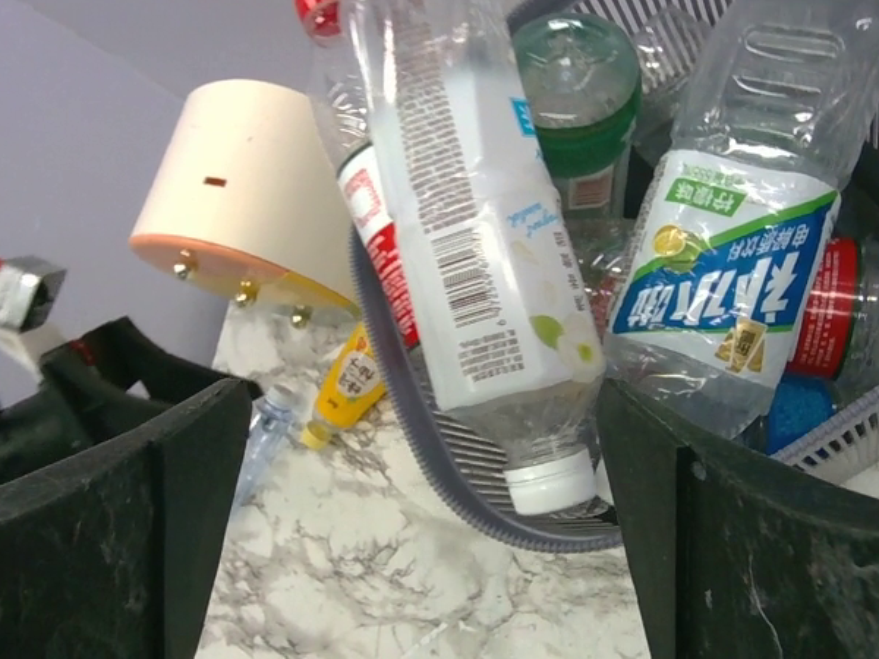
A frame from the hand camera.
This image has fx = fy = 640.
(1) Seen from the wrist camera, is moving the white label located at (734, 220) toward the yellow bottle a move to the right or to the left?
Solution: left
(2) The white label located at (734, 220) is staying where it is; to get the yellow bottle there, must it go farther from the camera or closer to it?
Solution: closer
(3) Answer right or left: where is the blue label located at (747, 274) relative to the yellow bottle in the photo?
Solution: right
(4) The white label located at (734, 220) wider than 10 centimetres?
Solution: No.
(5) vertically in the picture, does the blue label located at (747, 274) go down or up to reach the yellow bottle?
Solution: down
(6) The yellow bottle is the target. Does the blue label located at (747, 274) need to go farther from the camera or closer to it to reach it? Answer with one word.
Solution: farther
